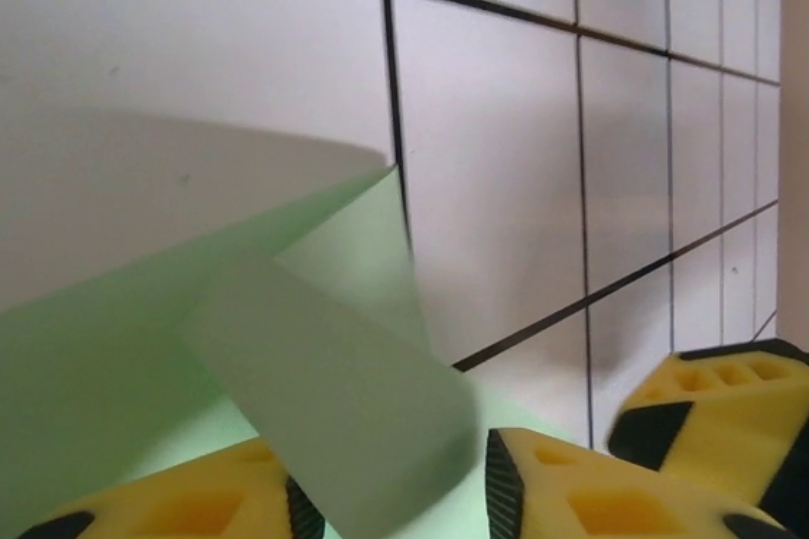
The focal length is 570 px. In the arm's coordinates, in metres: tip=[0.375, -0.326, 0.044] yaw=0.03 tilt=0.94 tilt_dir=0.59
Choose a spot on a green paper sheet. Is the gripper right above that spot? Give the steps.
Green paper sheet: pixel (75, 393)
Going straight down, the gripper lands at: (407, 452)
Error right in the picture: about -0.039 m
Error up in the picture: about 0.011 m
Picture right, in the arm's axes = (cos(yaw), sin(yaw)) = (cos(0.03), sin(0.03)) = (1.000, 0.030)
Picture up, in the arm's axes = (-sin(yaw), cos(yaw)) = (-0.030, 1.000)
Move = error right * picture right + error up * picture up = -0.039 * (1.000, 0.030) + 0.011 * (-0.030, 1.000) = (-0.039, 0.010) m
New position = tip + move = (0.375, -0.326) + (-0.039, 0.010) = (0.336, -0.316) m
Length of the move = sqrt((-0.039)^2 + 0.010^2) = 0.040 m
Lined up (within 0.02 m)? 0.040 >= 0.02, so no
